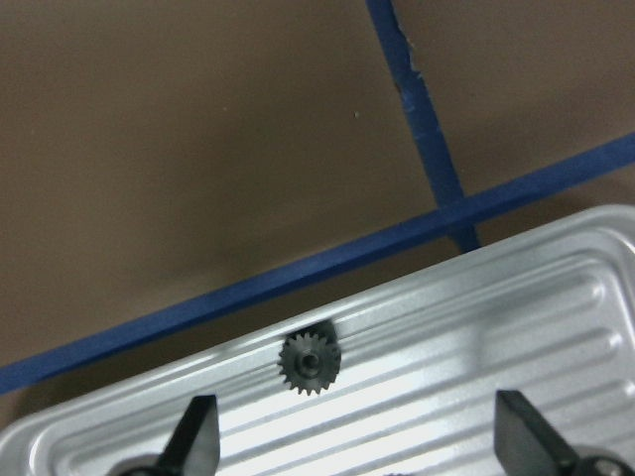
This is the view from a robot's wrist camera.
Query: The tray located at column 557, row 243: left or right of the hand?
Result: Right
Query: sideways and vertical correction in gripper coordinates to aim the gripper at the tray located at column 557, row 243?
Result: 7.1 cm right, then 5.5 cm up
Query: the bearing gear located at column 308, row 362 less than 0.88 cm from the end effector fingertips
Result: No
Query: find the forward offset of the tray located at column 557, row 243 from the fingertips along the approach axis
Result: ~0.7 cm
